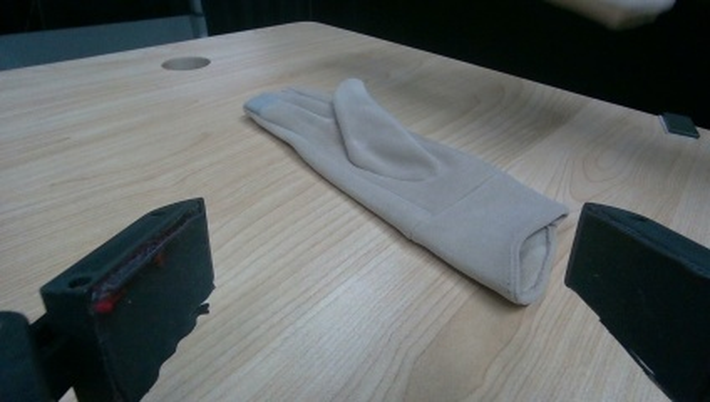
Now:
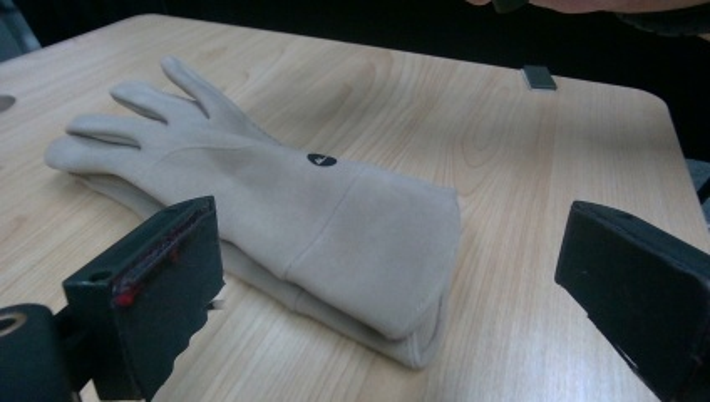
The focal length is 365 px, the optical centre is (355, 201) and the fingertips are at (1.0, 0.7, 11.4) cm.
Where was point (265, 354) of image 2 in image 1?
[380, 263]
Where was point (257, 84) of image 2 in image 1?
[396, 82]
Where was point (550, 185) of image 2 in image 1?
[675, 212]
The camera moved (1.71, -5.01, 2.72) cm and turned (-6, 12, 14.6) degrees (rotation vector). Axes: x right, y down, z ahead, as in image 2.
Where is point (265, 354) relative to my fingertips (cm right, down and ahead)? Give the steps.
Match in image 1: (380, 263)
Lens distortion: small
With the camera's turn undone = (380, 263) rotated by (6, -12, -14.6) degrees = (314, 226)
Parallax in y = 226 - 354 = -128 px
Pixels from centre = 226 - 201 = 25 px
Depth = (focal length · move down - pixels from centre · move ahead) / parallax = (365 · (-5.01) - 25 · 2.72) / (-128) = (-1828.65 - 68) / (-128) = -1896.65 / (-128) = 14.8 cm
Right of the camera = (x - centre x) · depth / focal length = (265 - 355) · 14.8 / 365 = -3.6 cm
Down from the camera = (y - centre y) · depth / focal length = (354 - 201) · 14.8 / 365 = 6.2 cm
From the fingertips = (right, down, depth) - fingertips = (-3.6, 6.2, 14.8) - (1.0, 0.7, 11.4) = (-4.6, 5.5, 3.4) cm
Between the fingers? no
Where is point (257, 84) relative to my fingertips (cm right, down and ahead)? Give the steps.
Match in image 1: (396, 82)
Lens distortion: small
With the camera's turn undone = (396, 82) rotated by (6, -12, -14.6) degrees = (282, 40)
Parallax in y = 40 - 84 = -44 px
Pixels from centre = 40 - 201 = -161 px
Depth = (focal length · move down - pixels from centre · move ahead) / parallax = (365 · (-5.01) - (-161) · 2.72) / (-44) = (-1828.65 - (-437.92)) / (-44) = -1390.73 / (-44) = 31.6 cm
Right of the camera = (x - centre x) · depth / focal length = (257 - 355) · 31.6 / 365 = -8.5 cm
Down from the camera = (y - centre y) · depth / focal length = (84 - 201) · 31.6 / 365 = -10.1 cm
From the fingertips = (right, down, depth) - fingertips = (-8.5, -10.1, 31.6) - (1.0, 0.7, 11.4) = (-9.5, -10.8, 20.2) cm
Between the fingers? no
